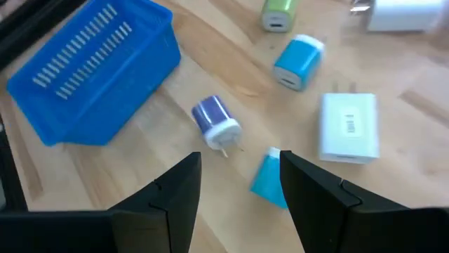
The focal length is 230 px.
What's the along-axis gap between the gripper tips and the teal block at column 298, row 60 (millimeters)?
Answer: 92 mm.
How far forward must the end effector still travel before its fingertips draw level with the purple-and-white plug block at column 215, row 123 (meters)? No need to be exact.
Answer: I'd say 0.07 m.
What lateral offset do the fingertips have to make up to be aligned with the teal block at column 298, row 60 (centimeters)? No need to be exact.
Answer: Probably 5 cm right.
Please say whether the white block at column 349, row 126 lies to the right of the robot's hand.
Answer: Yes.
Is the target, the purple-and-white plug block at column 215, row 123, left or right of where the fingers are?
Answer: That's left.
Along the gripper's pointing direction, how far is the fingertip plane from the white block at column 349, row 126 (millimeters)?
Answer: Roughly 51 mm.
